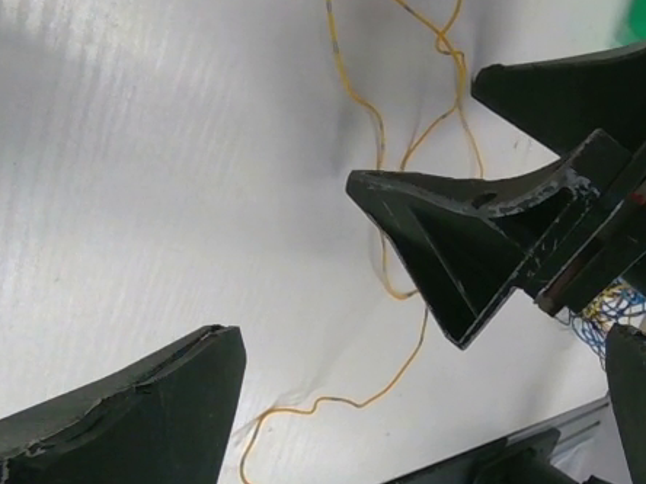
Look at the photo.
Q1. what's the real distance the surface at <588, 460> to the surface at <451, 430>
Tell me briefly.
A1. Estimated: 50.3 centimetres.

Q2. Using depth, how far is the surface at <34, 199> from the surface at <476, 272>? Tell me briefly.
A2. Around 13.6 centimetres, point to point.

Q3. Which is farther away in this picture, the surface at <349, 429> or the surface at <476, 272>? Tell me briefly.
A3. The farther one is the surface at <349, 429>.

